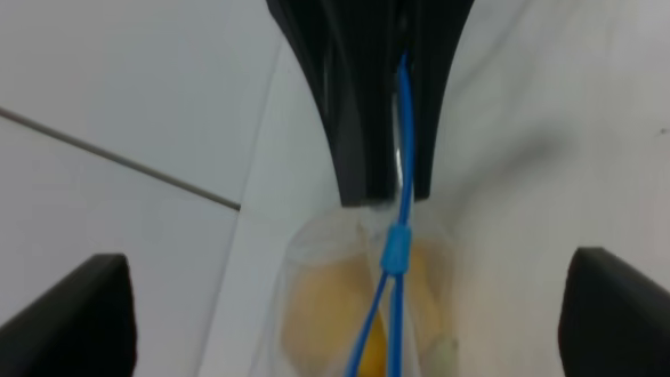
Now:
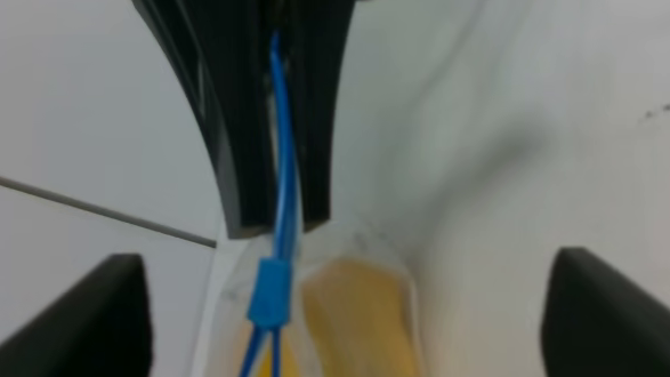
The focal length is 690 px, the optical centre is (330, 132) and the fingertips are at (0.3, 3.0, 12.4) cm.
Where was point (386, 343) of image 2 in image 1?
[425, 302]
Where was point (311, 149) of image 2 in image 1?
[420, 143]
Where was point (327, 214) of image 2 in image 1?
[427, 193]
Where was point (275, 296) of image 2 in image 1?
[401, 251]
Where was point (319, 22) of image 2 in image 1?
[435, 46]
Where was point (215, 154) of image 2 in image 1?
[334, 141]
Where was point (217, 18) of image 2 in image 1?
[362, 38]
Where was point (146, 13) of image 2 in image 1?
[285, 22]
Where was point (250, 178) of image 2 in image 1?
[374, 162]
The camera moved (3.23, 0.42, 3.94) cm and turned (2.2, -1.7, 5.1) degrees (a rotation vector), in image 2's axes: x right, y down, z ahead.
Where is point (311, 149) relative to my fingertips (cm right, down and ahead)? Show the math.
In image 1: (420, 143)
Lens distortion: small
Corrected for the turn = (420, 143) rotated by (-2.2, 1.7, -5.1) degrees = (443, 161)
Parallax in x = 443 - 311 = 132 px
Pixels from centre = 443 - 330 = 113 px
Depth = (focal length × move right - pixels from centre × move ahead) / parallax = (690 × 3.23 - 113 × 3.94) / 132 = (2228.7 - 445.22) / 132 = 1783.48 / 132 = 13.5 cm
Right of the camera = (x - centre x) × depth / focal length = (311 - 330) × 13.5 / 690 = -0.4 cm
Down from the camera = (y - centre y) × depth / focal length = (149 - 132) × 13.5 / 690 = 0.3 cm
Offset = (right, down, depth) - fingertips = (-0.4, 0.3, 13.5) - (0.3, 3.0, 12.4) = (-0.7, -2.7, 1.1) cm
If I closed now, would that point be between the fingertips? no
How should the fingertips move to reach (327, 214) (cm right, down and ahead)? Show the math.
In image 1: (427, 193)
Lens distortion: small
Corrected for the turn = (427, 193) rotated by (-2.2, 1.7, -5.1) degrees = (455, 210)
Parallax in x = 455 - 327 = 128 px
Pixels from centre = 455 - 330 = 125 px
Depth = (focal length × move right - pixels from centre × move ahead) / parallax = (690 × 3.23 - 125 × 3.94) / 128 = (2228.7 - 492.5) / 128 = 1736.2 / 128 = 13.6 cm
Right of the camera = (x - centre x) × depth / focal length = (327 - 330) × 13.6 / 690 = -0.1 cm
Down from the camera = (y - centre y) × depth / focal length = (214 - 132) × 13.6 / 690 = 1.6 cm
Offset = (right, down, depth) - fingertips = (-0.1, 1.6, 13.6) - (0.3, 3.0, 12.4) = (-0.4, -1.4, 1.2) cm
If I closed now, would that point be between the fingertips? no
